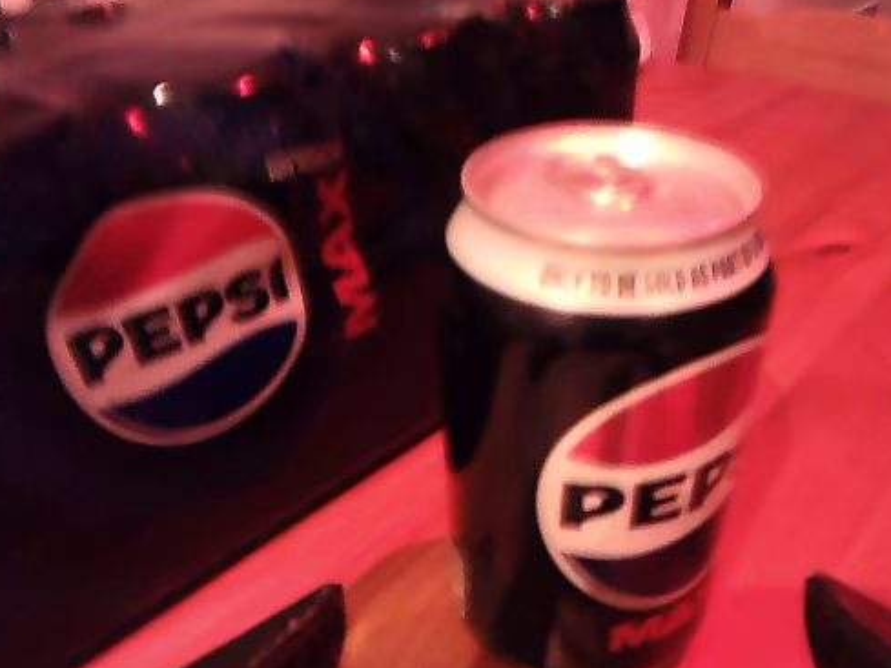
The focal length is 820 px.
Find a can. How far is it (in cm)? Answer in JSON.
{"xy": [614, 283], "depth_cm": 13.2}
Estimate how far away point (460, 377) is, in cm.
15.5
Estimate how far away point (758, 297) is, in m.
0.145
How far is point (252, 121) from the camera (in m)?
0.186
